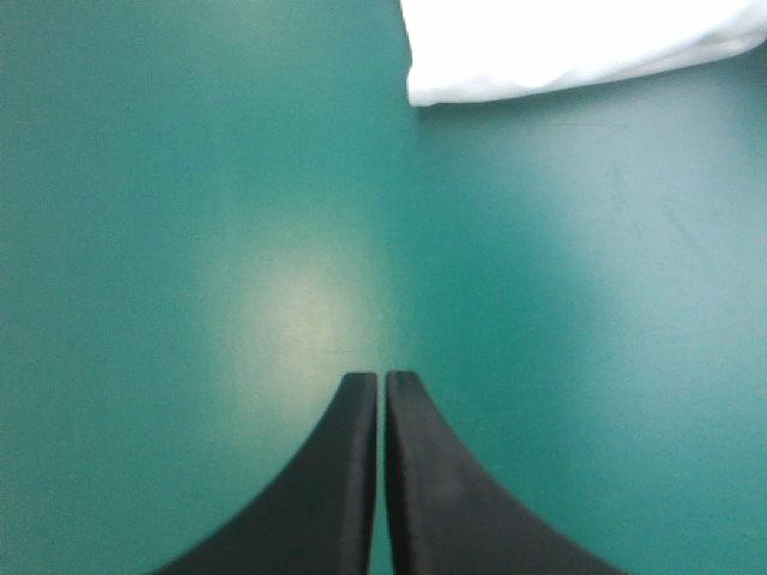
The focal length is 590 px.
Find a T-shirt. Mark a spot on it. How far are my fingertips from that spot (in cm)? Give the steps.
Where the fingertips would meet: at (386, 413), depth ≈ 12.0 cm
T-shirt: at (562, 47), depth ≈ 23.9 cm
Forward = object depth - fingertip depth = 23.9 - 12.0 = 11.9 cm
Right of the fingertips ≈ 7.2 cm
Down from the fingertips ≈ -11.6 cm
Total distance = sqrt(forward^2 + right^2 + down^2) = sqrt(11.9^2 + 7.2^2 + (-11.6)^2) = 18.1 cm
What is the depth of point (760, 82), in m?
0.24
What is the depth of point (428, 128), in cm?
27.2
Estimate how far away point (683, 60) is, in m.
0.24
